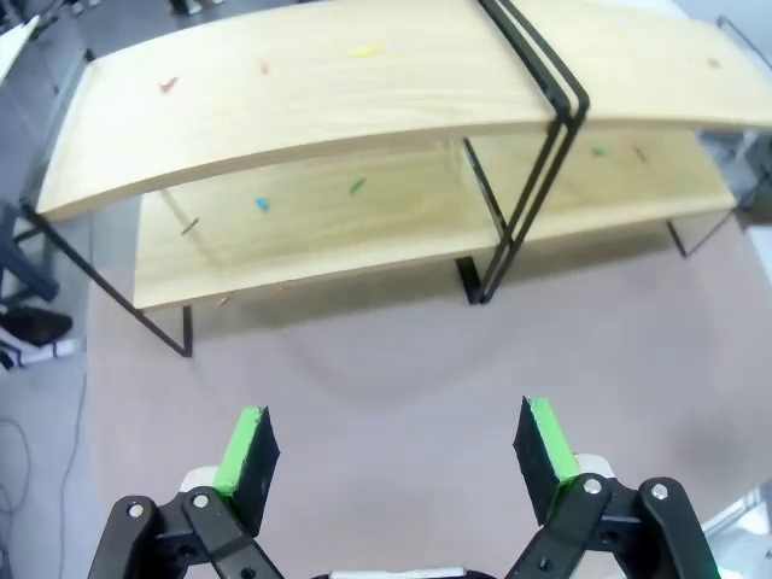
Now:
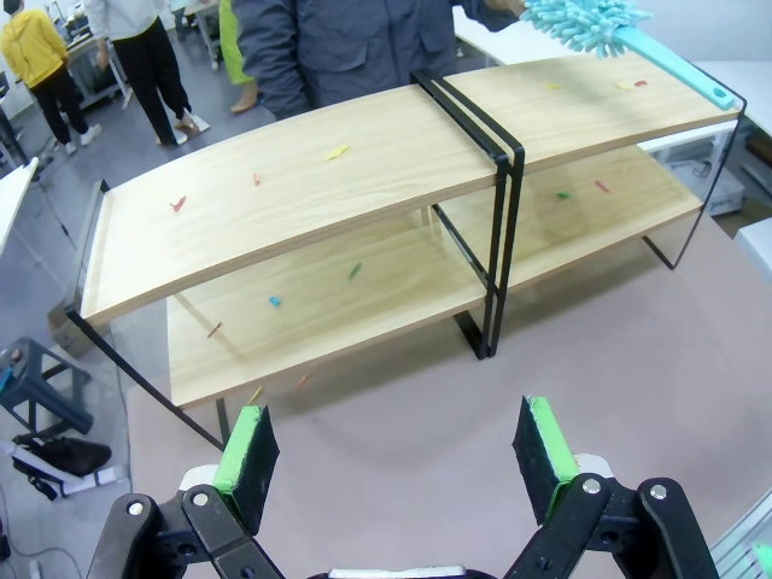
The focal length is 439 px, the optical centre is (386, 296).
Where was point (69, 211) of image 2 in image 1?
[66, 71]
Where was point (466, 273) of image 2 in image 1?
[480, 213]
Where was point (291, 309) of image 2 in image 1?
[279, 216]
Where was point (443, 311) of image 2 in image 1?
[448, 252]
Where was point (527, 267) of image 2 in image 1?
[549, 223]
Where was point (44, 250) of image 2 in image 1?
[34, 109]
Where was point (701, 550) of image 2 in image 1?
on the gripper
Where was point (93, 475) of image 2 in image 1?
[51, 346]
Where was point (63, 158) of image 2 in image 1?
[69, 18]
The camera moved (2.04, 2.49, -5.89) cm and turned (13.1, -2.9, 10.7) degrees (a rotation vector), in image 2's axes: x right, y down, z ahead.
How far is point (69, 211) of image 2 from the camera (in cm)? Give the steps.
In image 1: (66, 71)
Lens distortion: too large to triangulate
Depth ≈ 249.3 cm
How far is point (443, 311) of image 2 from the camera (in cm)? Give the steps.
In image 1: (448, 252)
Lens distortion: small
Corrected for the turn = (448, 252) rotated by (-13.1, 2.9, -10.7) degrees = (471, 339)
Shift in x = 471 − 443 = 28 px
Pixels from centre = 471 − 386 = 85 px
Depth = (focal length × move right − pixels from centre × move ahead) ÷ shift = (439 × 2.04 − 85 × (-5.89)) ÷ 28 = (895.56 − (-500.65)) ÷ 28 = 1396.21 ÷ 28 = 49.9 cm
